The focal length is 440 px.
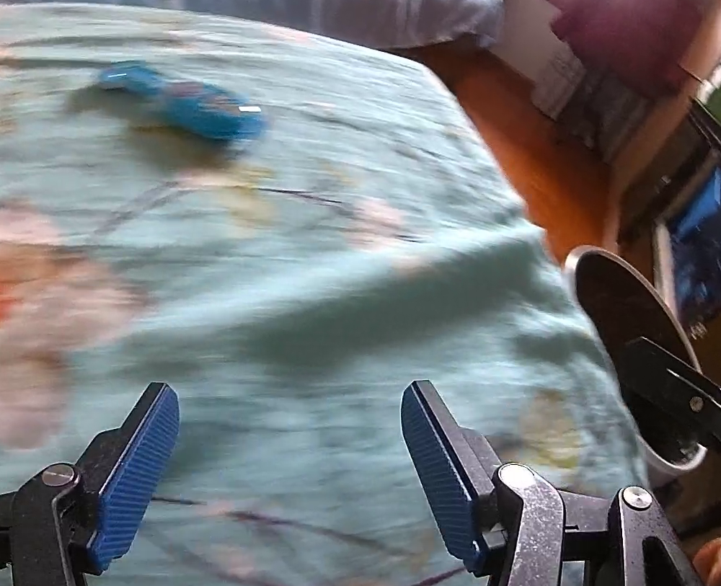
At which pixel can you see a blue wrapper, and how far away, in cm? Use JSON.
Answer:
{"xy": [185, 105], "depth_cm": 19.9}

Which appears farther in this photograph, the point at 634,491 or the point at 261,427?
the point at 261,427

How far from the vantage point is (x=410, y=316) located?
186mm

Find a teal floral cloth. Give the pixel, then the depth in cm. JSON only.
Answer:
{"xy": [236, 293], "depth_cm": 15.8}

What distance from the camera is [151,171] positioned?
180 millimetres

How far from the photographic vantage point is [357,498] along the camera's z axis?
0.435ft

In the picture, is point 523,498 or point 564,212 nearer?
point 523,498

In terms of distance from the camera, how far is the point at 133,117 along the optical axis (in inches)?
7.75

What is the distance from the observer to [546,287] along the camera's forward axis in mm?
240

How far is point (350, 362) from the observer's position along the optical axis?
0.163 meters

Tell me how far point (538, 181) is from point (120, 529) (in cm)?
170.1

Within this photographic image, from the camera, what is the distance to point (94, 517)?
0.062 metres

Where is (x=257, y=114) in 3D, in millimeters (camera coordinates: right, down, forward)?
(-53, -95, 219)

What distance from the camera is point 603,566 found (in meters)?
0.064

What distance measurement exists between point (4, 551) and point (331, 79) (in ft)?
1.058

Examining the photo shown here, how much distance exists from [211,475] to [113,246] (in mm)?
93

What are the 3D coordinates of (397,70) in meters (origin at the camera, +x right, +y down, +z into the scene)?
(0.038, -0.192, 0.354)

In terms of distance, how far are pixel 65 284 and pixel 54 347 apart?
0.026m

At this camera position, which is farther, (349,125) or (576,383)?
(349,125)
